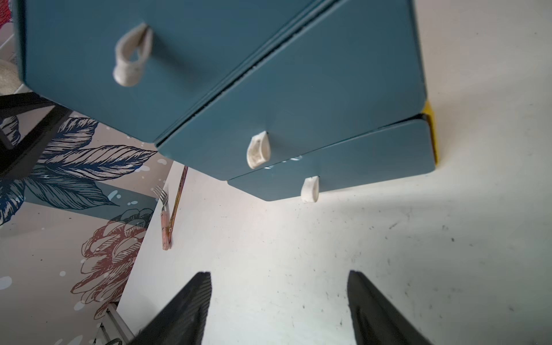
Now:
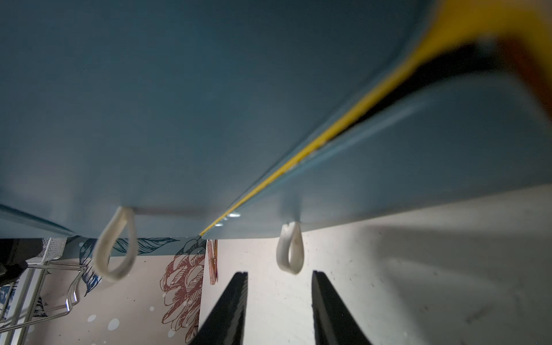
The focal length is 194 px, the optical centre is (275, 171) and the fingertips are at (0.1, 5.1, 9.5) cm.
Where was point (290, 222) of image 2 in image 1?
[314, 176]
